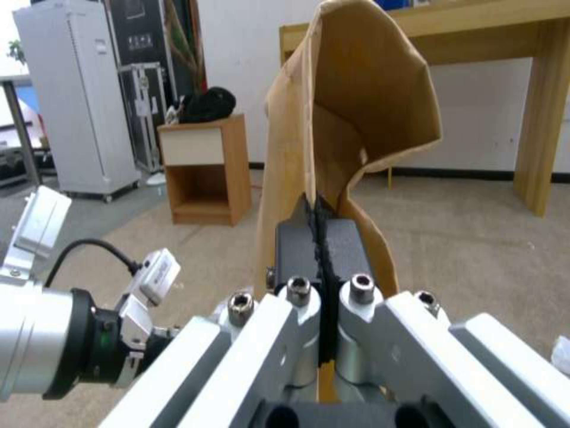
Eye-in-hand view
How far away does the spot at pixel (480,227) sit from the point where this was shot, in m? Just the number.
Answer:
1.355
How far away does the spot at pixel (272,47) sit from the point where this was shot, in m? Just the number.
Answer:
2.127
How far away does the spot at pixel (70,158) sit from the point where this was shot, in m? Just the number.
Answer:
2.099
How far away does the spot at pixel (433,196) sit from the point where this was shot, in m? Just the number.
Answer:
1.680
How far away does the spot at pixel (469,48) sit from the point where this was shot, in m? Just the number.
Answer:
1.569
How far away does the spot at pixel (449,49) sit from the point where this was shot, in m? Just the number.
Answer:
1.601
